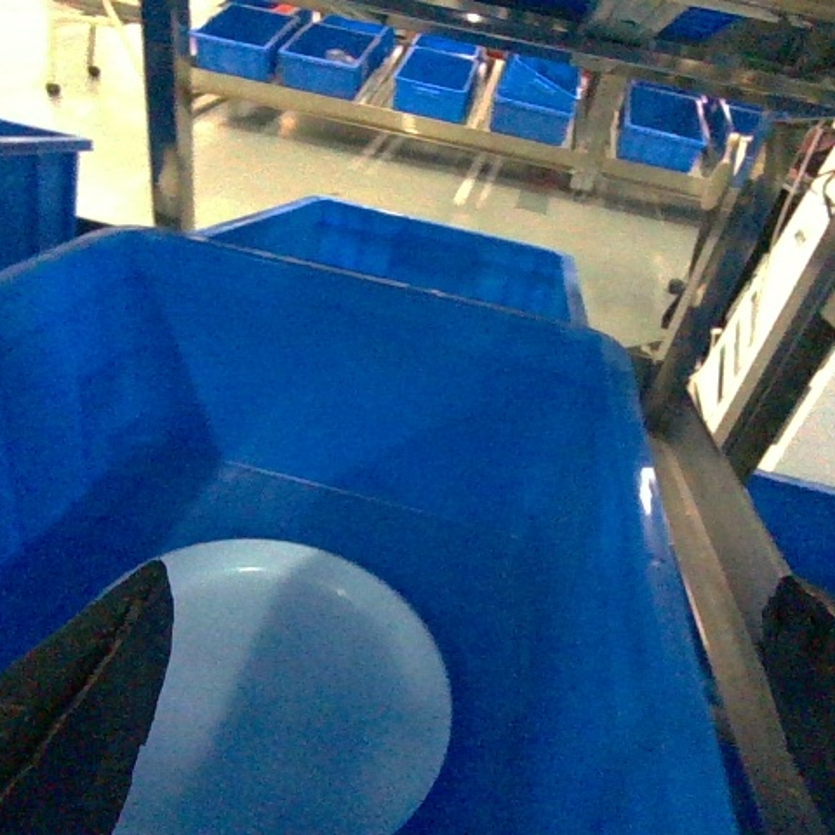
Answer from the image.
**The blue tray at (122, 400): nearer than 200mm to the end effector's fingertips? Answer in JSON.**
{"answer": false}

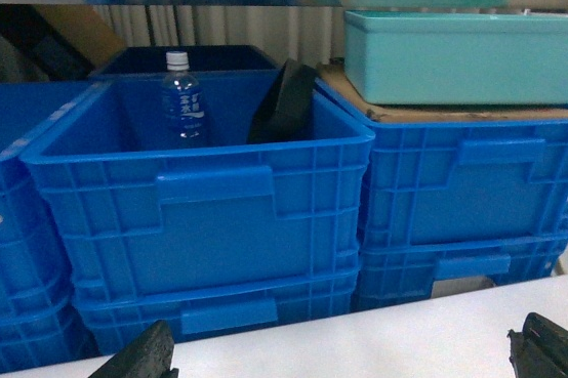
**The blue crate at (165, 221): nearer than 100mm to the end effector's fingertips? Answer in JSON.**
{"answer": false}

